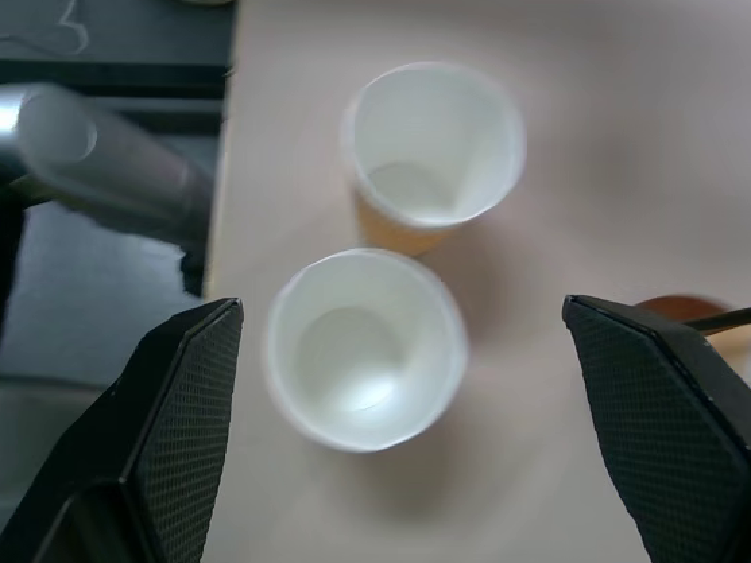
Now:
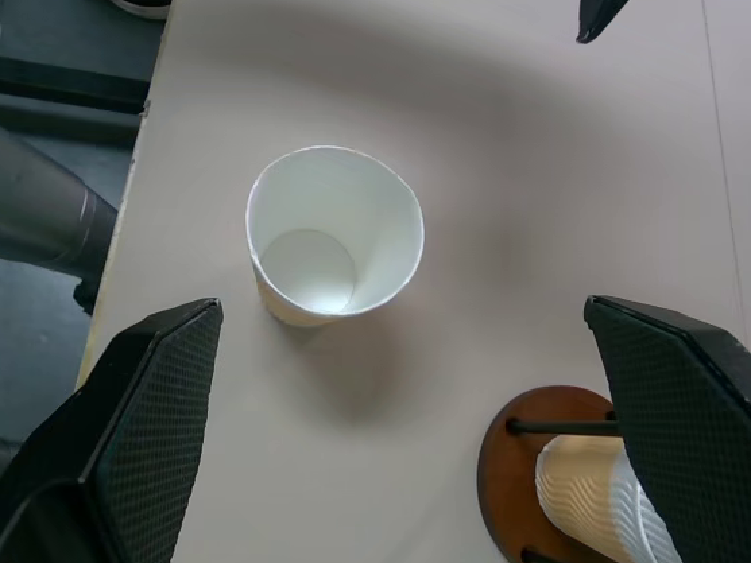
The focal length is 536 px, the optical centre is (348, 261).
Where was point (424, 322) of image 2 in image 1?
[525, 240]
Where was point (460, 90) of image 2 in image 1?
[540, 9]
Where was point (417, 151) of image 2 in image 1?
[501, 74]
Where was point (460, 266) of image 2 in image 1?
[556, 182]
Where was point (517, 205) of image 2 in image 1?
[610, 117]
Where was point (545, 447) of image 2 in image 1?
hidden
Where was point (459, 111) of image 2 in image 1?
[540, 29]
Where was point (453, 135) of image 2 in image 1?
[537, 54]
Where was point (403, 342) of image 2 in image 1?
[506, 260]
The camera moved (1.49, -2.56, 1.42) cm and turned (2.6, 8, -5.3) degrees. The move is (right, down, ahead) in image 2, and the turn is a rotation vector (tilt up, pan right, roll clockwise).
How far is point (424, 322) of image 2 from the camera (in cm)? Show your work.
Match in image 1: (525, 240)
Lens distortion: small
With the camera's turn undone = (525, 240) rotated by (-2.6, -8, 5.3) degrees = (445, 277)
Shift in y = 277 - 322 = -45 px
Pixels from centre = 277 - 261 = 16 px
Depth = (focal length * move down - pixels from centre * move ahead) / shift = (536 * (-2.56) - 16 * 1.42) / (-45) = (-1372.16 - 22.72) / (-45) = -1394.88 / (-45) = 31.0 cm
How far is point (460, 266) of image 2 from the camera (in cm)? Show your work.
Match in image 1: (556, 182)
Lens distortion: small
With the camera's turn undone = (556, 182) rotated by (-2.6, -8, 5.3) degrees = (478, 225)
Shift in y = 225 - 266 = -41 px
Pixels from centre = 225 - 261 = -36 px
Depth = (focal length * move down - pixels from centre * move ahead) / shift = (536 * (-2.56) - (-36) * 1.42) / (-41) = (-1372.16 - (-51.12)) / (-41) = -1321.04 / (-41) = 32.2 cm
